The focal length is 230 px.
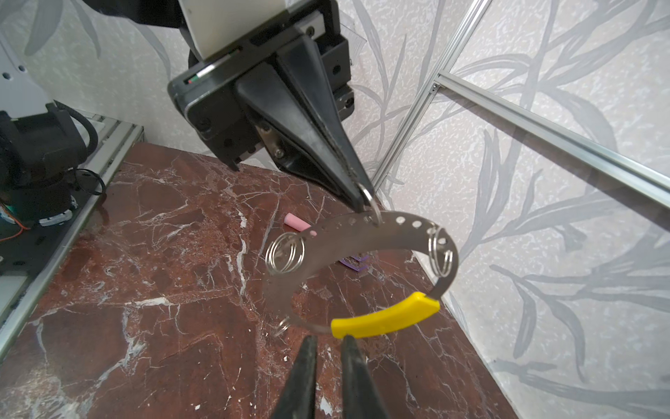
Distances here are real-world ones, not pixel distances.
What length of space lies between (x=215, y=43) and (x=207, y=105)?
0.03 meters

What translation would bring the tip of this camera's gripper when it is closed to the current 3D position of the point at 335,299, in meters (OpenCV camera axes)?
(0.019, 0.107, 0.358)

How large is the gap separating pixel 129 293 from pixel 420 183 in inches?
28.56

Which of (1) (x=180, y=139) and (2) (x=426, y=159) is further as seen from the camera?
(2) (x=426, y=159)

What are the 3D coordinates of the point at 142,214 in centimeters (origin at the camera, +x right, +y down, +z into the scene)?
(-32.4, 0.4, 41.6)

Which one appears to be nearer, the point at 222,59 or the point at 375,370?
the point at 222,59

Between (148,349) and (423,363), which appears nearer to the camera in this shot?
(148,349)

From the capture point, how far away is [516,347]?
1.560 ft

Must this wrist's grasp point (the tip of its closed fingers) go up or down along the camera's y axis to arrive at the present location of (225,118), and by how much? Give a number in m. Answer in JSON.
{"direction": "up", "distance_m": 0.096}

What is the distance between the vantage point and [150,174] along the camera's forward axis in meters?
0.49

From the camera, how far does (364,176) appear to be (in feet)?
0.35

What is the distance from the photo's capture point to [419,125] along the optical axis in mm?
762

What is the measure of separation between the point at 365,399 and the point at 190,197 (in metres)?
0.52

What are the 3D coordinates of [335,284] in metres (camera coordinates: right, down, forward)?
(0.018, 0.138, 0.476)

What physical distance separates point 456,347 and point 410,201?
405 millimetres

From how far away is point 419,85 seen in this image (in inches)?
28.57

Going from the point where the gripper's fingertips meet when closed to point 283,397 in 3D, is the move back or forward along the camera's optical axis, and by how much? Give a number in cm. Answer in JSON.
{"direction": "back", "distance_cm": 3.0}

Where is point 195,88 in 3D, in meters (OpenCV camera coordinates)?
(-0.064, -0.056, 0.114)

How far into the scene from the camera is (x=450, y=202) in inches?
25.21

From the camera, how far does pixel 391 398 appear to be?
1.179ft

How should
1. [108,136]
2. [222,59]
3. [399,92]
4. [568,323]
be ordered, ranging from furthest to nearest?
[399,92]
[108,136]
[568,323]
[222,59]

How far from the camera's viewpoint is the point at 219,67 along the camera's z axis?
11.7 cm

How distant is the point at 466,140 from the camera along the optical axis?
0.62m

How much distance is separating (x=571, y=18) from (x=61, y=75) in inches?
41.30

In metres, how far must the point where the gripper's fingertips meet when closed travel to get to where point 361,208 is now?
0.06

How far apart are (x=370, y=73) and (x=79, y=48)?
659mm

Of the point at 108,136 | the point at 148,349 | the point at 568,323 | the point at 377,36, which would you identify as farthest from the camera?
the point at 377,36
